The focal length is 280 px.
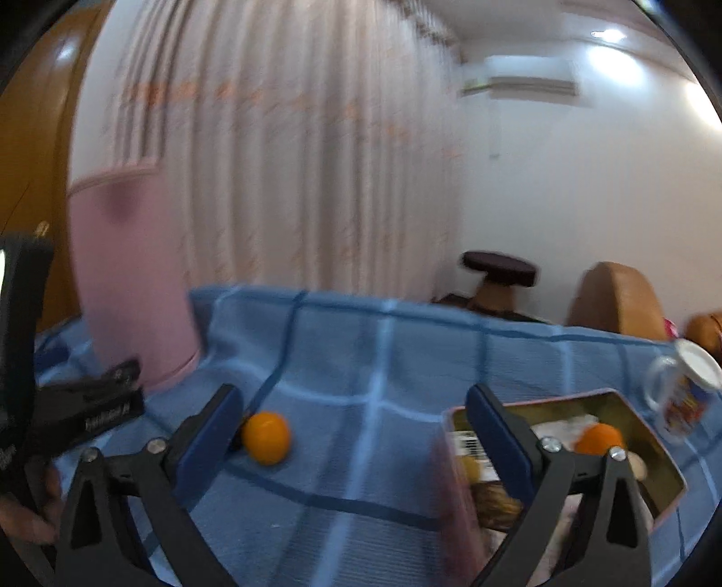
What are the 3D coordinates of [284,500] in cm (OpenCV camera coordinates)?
(-4.6, 12.8, 14.9)

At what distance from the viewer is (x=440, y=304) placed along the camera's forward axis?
7.758 feet

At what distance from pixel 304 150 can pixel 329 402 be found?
1164 millimetres

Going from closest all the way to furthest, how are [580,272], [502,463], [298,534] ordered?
1. [502,463]
2. [298,534]
3. [580,272]

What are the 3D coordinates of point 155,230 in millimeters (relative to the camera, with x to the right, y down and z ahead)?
(-187, -74, 205)

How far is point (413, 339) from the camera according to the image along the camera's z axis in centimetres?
27.4

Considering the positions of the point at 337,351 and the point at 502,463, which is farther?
the point at 337,351

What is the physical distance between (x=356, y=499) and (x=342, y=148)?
1.325 meters

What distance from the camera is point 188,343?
269mm

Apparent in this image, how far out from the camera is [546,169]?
164.9 centimetres

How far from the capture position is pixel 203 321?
31.5 centimetres

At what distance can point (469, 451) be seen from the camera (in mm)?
178

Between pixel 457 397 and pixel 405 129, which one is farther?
pixel 405 129

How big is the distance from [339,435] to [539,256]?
7.993ft

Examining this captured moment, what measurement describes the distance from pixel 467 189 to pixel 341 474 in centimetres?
259.2

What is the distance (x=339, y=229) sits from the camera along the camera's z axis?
130.4 centimetres

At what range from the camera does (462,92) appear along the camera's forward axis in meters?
1.824
